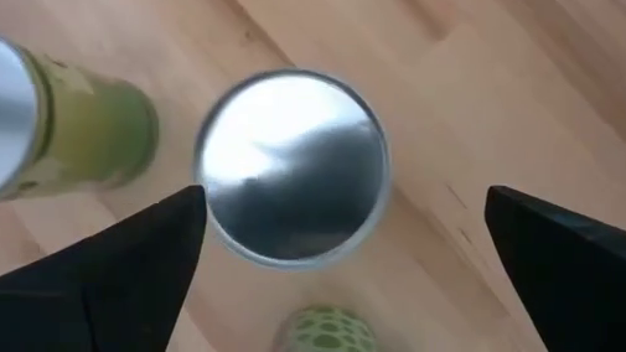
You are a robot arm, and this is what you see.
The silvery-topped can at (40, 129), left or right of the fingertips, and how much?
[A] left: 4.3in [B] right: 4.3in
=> [A] left: 4.3in
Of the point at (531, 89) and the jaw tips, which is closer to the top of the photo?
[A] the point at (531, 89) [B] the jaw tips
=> [A] the point at (531, 89)
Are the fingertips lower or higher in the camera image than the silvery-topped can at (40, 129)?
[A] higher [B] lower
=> [B] lower
